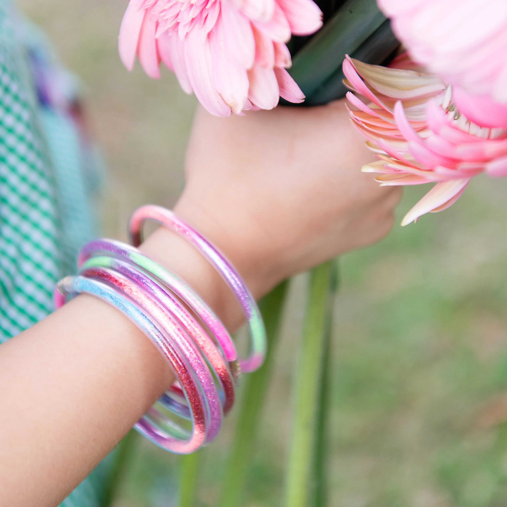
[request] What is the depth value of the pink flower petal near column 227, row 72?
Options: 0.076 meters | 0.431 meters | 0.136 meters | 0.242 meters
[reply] 0.242 meters
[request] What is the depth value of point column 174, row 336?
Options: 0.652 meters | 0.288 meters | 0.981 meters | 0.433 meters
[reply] 0.288 meters
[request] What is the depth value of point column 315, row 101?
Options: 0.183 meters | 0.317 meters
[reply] 0.317 meters
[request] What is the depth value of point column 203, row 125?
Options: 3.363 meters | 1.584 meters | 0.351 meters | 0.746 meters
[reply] 0.351 meters
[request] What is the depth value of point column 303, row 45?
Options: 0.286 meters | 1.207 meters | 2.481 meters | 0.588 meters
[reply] 0.286 meters
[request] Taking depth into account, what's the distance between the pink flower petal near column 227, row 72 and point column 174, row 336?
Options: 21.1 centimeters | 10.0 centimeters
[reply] 10.0 centimeters
